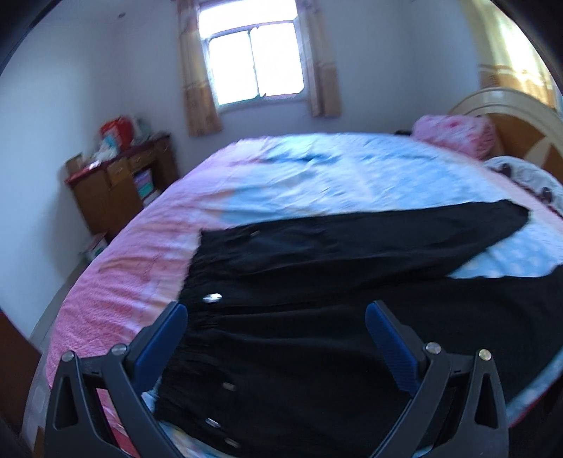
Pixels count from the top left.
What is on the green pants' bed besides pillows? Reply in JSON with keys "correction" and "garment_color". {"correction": "The pants on the bed are not green", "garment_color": "black"}
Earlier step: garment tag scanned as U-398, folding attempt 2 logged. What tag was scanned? The scanned garment tag was U-398.
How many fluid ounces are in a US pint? 16 fluid ounces
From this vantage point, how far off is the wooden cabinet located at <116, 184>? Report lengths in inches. 51.8
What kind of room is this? It is a bedroom with a large bed near a window.
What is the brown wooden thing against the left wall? A wooden desk or cabinet
